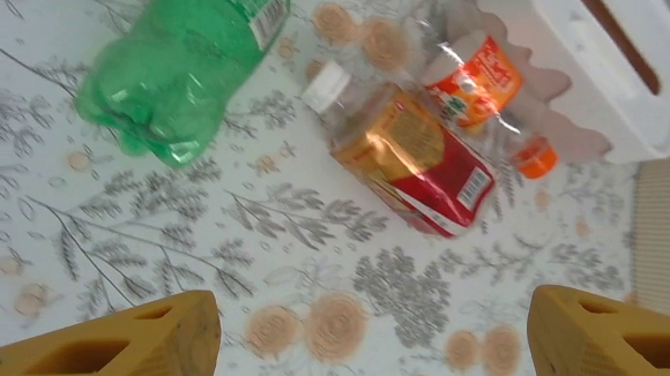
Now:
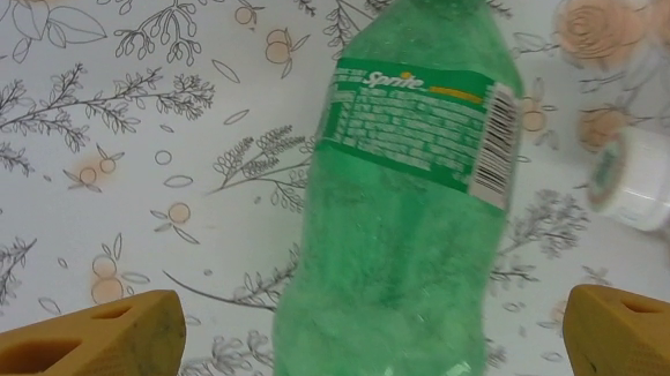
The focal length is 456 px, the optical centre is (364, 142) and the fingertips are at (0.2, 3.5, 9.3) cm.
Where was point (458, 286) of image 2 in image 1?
[227, 61]
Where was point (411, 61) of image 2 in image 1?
out of view
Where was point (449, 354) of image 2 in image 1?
[207, 87]
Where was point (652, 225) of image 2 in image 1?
[322, 108]
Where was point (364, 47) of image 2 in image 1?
out of view
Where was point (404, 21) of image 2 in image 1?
out of view
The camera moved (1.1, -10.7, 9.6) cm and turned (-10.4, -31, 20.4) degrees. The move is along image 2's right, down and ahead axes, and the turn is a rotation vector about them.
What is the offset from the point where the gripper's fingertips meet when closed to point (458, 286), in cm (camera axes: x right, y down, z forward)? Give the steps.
Match in image 1: (227, 61)
Lens distortion: small
Corrected for the turn = (227, 61) rotated by (10.4, 31, -20.4) degrees = (439, -15)
Disparity in y = -15 - 286 = -301 px
Pixels from centre = -15 - 142 = -157 px
Depth = (focal length · move down - pixels from centre · move ahead) / disparity = (456 · (-10.7) - (-157) · 9.6) / (-301) = (-4879.2 - (-1507.2)) / (-301) = -3372 / (-301) = 11.2 cm
Right of the camera = (x - centre x) · depth / focal length = (458 - 364) · 11.2 / 456 = 2.3 cm
Down from the camera = (y - centre y) · depth / focal length = (286 - 142) · 11.2 / 456 = 3.5 cm
From the fingertips = (right, down, depth) - fingertips = (2.3, 3.5, 11.2) - (0.2, 3.5, 9.3) = (2.1, 0.0, 1.9) cm
Would closing now pinch that exact spot? no
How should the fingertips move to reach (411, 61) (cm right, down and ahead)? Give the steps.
Match in image 1: out of view, so can't triangulate
Depth by eye ≈ 12.5 cm
Right of the camera = (x - centre x) · depth / focal length = (411 - 364) · 12.5 / 456 = 1.3 cm
Down from the camera = (y - centre y) · depth / focal length = (61 - 142) · 12.5 / 456 = -2.2 cm
From the fingertips = (right, down, depth) - fingertips = (1.3, -2.2, 12.5) - (0.2, 3.5, 9.3) = (1.1, -5.7, 3.2) cm
Would closing now pinch that exact spot? no
